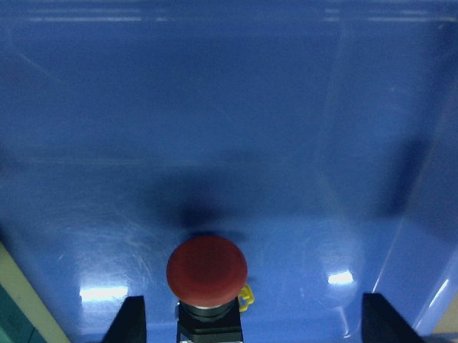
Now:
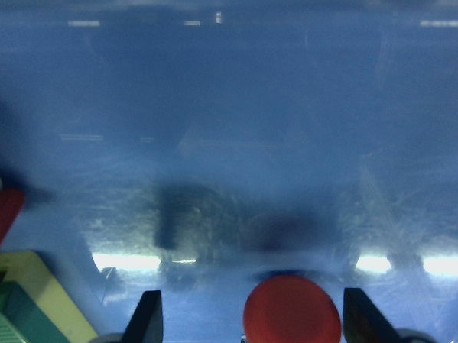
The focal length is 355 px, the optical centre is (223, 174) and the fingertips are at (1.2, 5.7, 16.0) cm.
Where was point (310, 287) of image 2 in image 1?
[226, 242]
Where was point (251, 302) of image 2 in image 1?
[174, 256]
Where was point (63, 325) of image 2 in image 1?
[12, 289]
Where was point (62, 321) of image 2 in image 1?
[10, 286]
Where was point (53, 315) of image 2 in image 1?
[2, 278]
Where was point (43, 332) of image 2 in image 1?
out of view
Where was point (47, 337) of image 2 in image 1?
out of view
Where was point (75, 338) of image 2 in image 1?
[22, 302]
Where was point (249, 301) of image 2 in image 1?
[173, 255]
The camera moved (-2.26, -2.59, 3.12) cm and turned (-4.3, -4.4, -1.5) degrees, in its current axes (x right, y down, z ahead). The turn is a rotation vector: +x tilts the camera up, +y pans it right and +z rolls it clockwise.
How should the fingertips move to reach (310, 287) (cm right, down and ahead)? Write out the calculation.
Same point in image 1: (226, 242)
Lens distortion: small
Corrected for the turn = (226, 242) rotated by (4.3, 4.4, 1.5) degrees = (252, 215)
Shift in y = 215 - 287 = -72 px
Pixels from centre = 215 - 174 = 41 px
Depth = (focal length * move down - pixels from centre * move ahead) / shift = (355 * (-2.59) - 41 * 3.12) / (-72) = (-919.45 - 127.92) / (-72) = -1047.37 / (-72) = 14.5 cm
Right of the camera = (x - centre x) * depth / focal length = (310 - 223) * 14.5 / 355 = 3.6 cm
Down from the camera = (y - centre y) * depth / focal length = (287 - 174) * 14.5 / 355 = 4.6 cm
Offset = (right, down, depth) - fingertips = (3.6, 4.6, 14.5) - (1.2, 5.7, 16.0) = (2.4, -1.1, -1.5) cm
Is that point where the fingertips would close? maybe
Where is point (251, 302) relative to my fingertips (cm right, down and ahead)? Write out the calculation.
Same point in image 1: (174, 256)
Lens distortion: small
Corrected for the turn = (174, 256) rotated by (4.3, 4.4, 1.5) degrees = (200, 227)
Shift in y = 227 - 302 = -75 px
Pixels from centre = 227 - 174 = 53 px
Depth = (focal length * move down - pixels from centre * move ahead) / shift = (355 * (-2.59) - 53 * 3.12) / (-75) = (-919.45 - 165.36) / (-75) = -1084.81 / (-75) = 14.5 cm
Right of the camera = (x - centre x) * depth / focal length = (251 - 223) * 14.5 / 355 = 1.1 cm
Down from the camera = (y - centre y) * depth / focal length = (302 - 174) * 14.5 / 355 = 5.2 cm
Offset = (right, down, depth) - fingertips = (1.1, 5.2, 14.5) - (1.2, 5.7, 16.0) = (-0.1, -0.5, -1.5) cm
Is that point where the fingertips would close? yes
